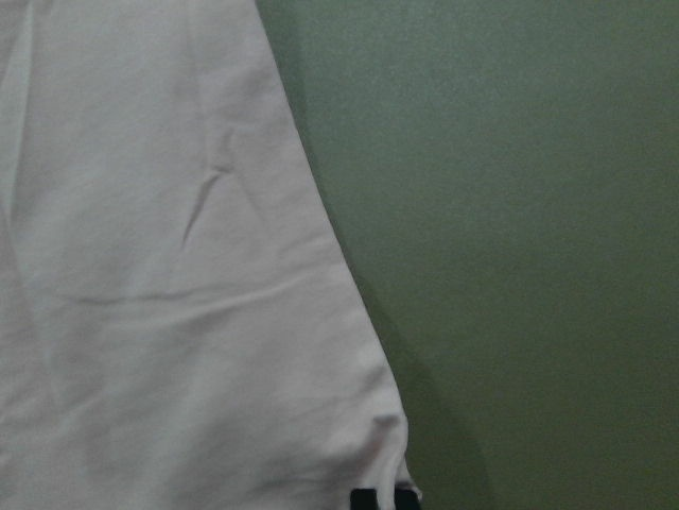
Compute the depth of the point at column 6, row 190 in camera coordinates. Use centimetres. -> It's about 16.9 centimetres away.
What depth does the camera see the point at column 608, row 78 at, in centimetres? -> 16.2 centimetres, roughly.
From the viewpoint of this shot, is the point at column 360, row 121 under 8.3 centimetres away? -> No
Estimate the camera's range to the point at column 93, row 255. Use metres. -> It's roughly 0.165 metres from the lens.
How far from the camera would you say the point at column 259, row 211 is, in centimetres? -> Around 16.5 centimetres.
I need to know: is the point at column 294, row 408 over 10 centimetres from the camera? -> Yes
